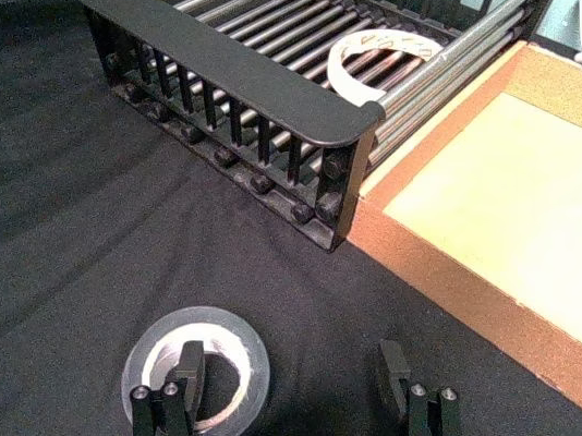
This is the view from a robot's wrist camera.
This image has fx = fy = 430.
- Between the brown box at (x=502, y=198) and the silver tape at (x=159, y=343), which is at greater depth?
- The brown box.
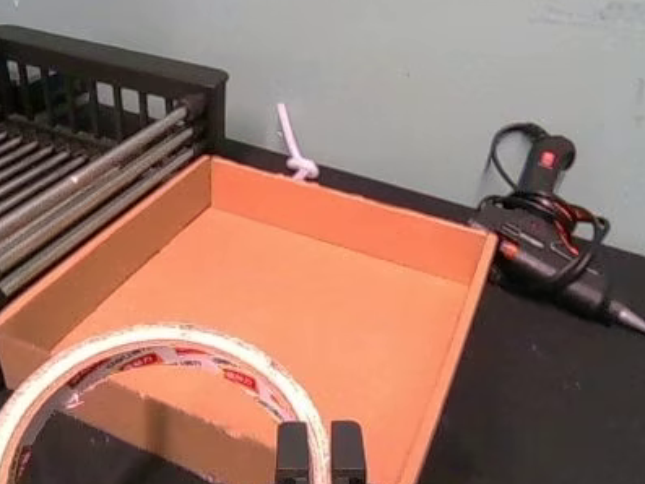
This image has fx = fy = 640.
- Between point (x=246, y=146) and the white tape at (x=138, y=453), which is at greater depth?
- Point (x=246, y=146).
